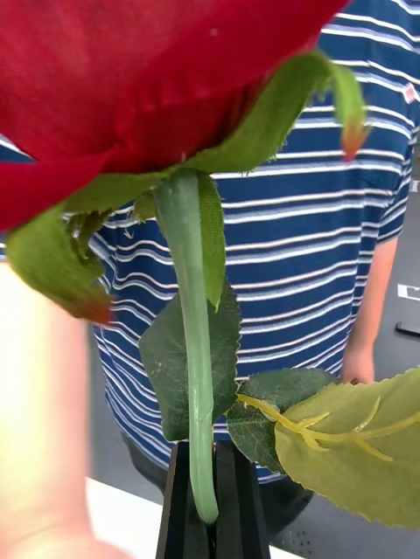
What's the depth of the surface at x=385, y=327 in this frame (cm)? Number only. 183.5
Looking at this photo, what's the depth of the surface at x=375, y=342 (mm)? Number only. 1745
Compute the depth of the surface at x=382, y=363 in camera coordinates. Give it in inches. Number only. 64.0
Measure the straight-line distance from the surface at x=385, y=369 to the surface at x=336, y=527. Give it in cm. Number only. 77.2
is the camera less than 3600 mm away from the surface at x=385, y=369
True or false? true
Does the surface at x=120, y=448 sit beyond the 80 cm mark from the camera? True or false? true
